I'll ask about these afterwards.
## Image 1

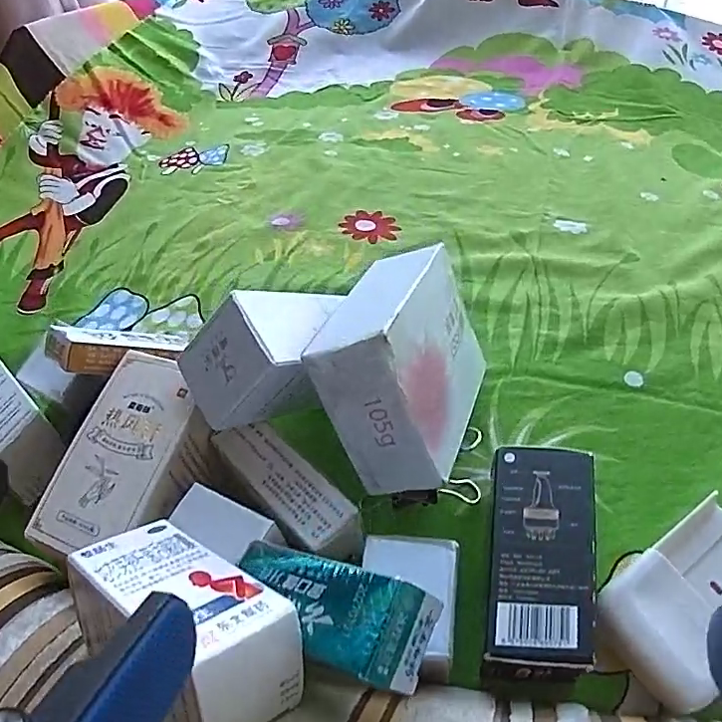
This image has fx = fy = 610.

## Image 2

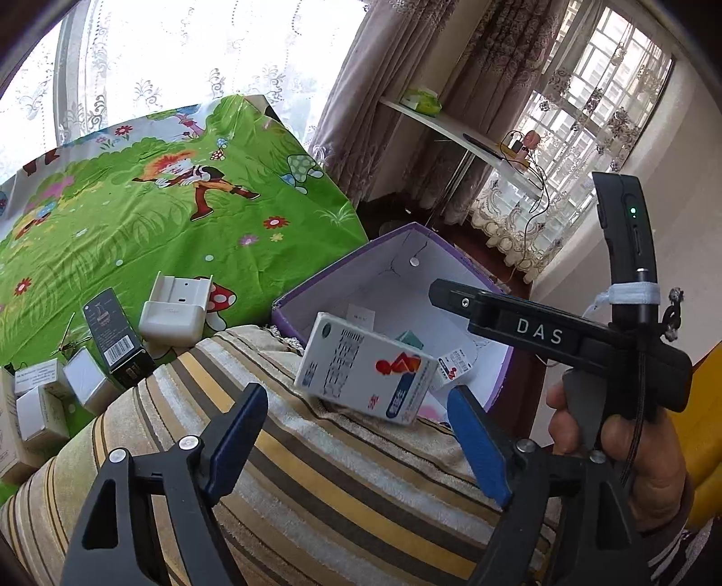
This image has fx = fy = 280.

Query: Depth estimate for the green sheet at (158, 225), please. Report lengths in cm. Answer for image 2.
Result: 28.7 centimeters
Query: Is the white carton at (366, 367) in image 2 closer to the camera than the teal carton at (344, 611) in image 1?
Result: yep
